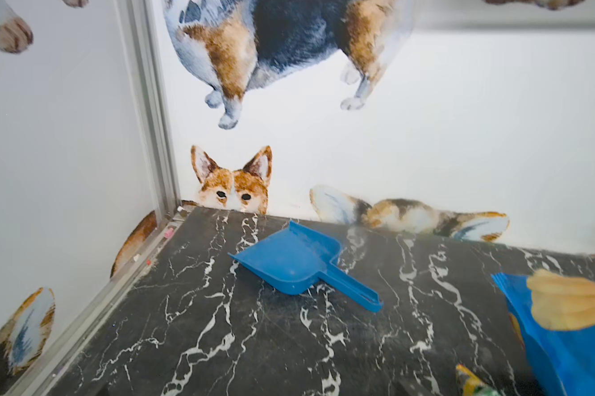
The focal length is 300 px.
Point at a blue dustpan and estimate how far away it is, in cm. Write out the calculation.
Location: (291, 259)
Edge pixels: (256, 243), (378, 295)
Span in pixels = √((378 - 256)² + (295 - 243)²) = 133 px
Actual span ≈ 17.4 cm
Distance from the camera = focal length × actual span / span in pixels = 300 × 17.4 / 133 = 39.2 cm
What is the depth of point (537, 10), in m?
0.327
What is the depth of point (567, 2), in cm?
31.9
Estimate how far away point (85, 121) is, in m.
0.345
